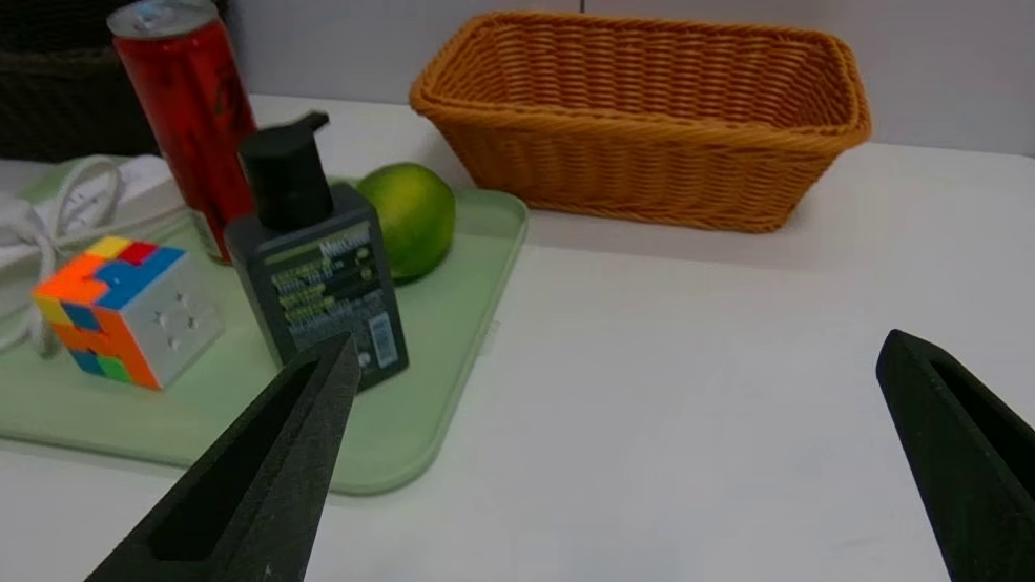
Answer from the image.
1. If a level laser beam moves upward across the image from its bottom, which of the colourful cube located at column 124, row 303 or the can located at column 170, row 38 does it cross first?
the colourful cube
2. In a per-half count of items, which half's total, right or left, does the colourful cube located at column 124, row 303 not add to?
right
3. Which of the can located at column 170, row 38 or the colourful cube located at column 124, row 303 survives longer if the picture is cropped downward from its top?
the colourful cube
